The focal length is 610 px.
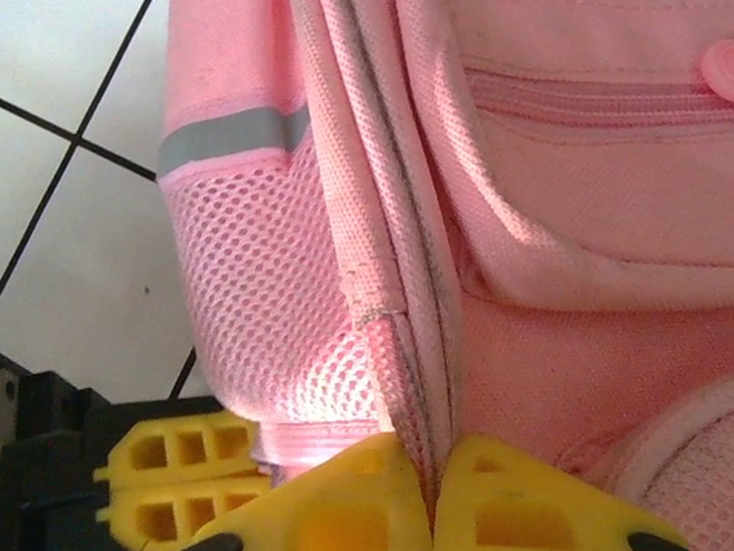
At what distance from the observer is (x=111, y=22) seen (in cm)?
28.4

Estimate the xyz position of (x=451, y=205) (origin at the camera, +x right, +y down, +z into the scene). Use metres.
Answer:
(0.014, -0.012, 0.101)

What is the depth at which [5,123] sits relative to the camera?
11.55 inches

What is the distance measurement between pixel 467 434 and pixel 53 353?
235 millimetres

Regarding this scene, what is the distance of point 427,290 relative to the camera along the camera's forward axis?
0.284 feet

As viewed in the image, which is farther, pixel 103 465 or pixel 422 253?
pixel 103 465

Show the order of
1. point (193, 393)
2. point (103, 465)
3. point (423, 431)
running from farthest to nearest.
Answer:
point (193, 393) → point (103, 465) → point (423, 431)

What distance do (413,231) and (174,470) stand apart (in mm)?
128

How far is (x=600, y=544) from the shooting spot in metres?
0.061

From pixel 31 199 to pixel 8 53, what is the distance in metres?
0.076

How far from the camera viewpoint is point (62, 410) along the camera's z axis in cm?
21.4

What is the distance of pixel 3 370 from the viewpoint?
0.646 feet

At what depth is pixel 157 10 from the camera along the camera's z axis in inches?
10.95

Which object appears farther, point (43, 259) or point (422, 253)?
point (43, 259)

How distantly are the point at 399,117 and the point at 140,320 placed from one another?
202 millimetres

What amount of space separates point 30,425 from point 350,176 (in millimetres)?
169

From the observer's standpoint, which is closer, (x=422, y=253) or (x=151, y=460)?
(x=422, y=253)

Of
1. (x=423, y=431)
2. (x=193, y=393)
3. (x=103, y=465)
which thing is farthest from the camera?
(x=193, y=393)

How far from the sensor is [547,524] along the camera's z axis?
7.1cm

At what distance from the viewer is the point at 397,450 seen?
3.33 inches

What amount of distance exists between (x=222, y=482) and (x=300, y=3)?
0.458 ft

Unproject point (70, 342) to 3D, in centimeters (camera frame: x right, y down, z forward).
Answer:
(-12.6, 2.8, 27.0)

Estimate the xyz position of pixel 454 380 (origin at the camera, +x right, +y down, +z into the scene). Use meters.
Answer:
(0.013, 0.015, 0.089)
